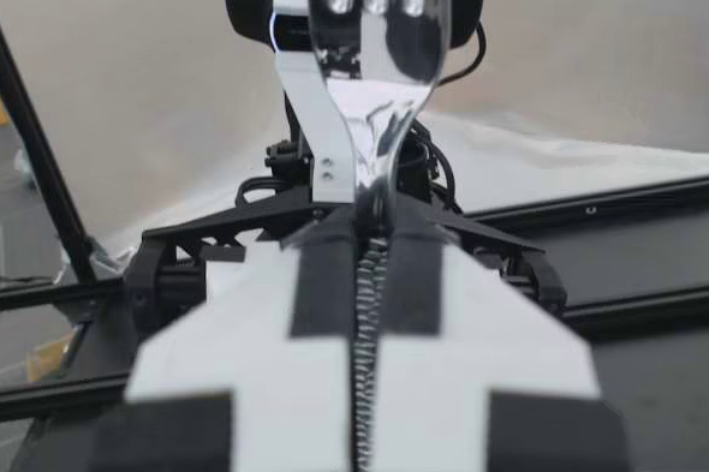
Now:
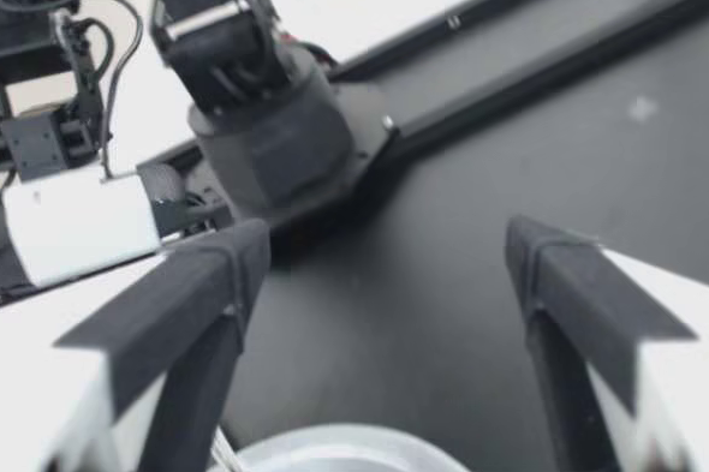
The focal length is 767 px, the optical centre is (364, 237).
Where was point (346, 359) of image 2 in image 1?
out of view
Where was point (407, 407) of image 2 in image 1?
out of view
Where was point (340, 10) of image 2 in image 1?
[472, 151]
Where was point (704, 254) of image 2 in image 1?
out of view
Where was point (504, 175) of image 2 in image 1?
[628, 411]
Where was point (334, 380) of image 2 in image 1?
out of view
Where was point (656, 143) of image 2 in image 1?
out of view
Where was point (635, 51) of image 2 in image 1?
out of view
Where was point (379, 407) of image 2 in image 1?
out of view
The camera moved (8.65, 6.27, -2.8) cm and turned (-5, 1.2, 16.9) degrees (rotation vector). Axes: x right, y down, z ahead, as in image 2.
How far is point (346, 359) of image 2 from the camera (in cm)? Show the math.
Match in image 1: out of view, so can't triangulate
Estimated depth ~ 48.0 cm
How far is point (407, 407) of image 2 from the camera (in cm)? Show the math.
Match in image 1: out of view, so can't triangulate
Estimated depth ~ 43.2 cm
